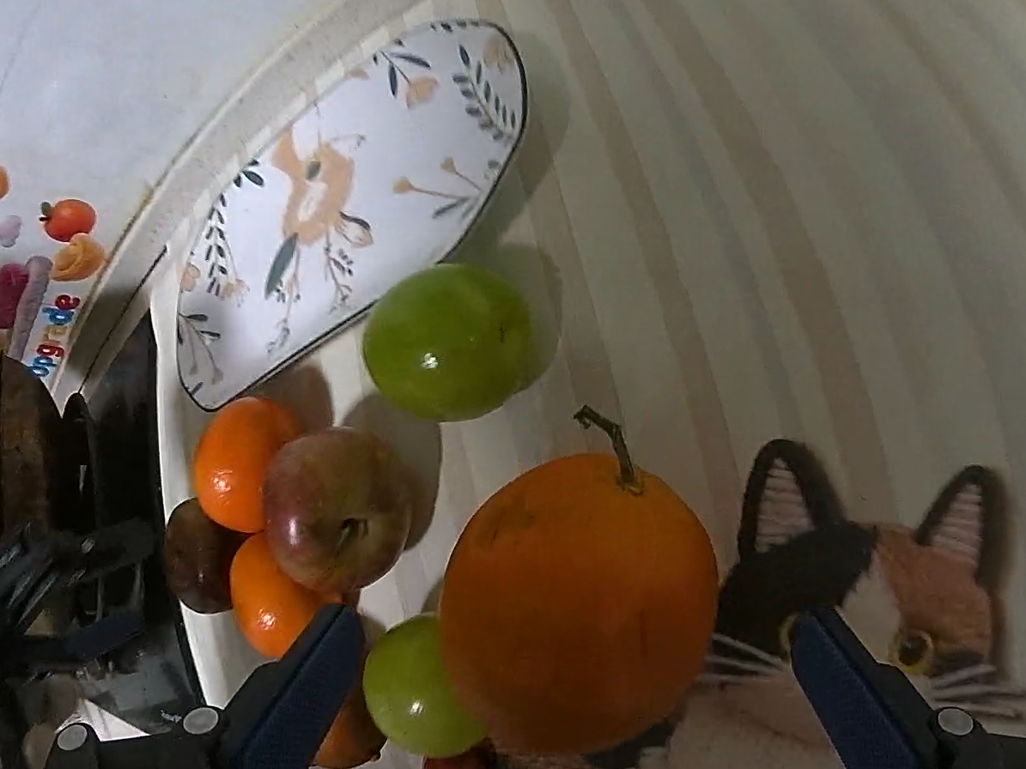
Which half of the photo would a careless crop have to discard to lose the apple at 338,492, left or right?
left
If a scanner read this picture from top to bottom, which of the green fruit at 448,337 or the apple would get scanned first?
the green fruit
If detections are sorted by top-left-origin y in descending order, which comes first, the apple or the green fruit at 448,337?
the apple
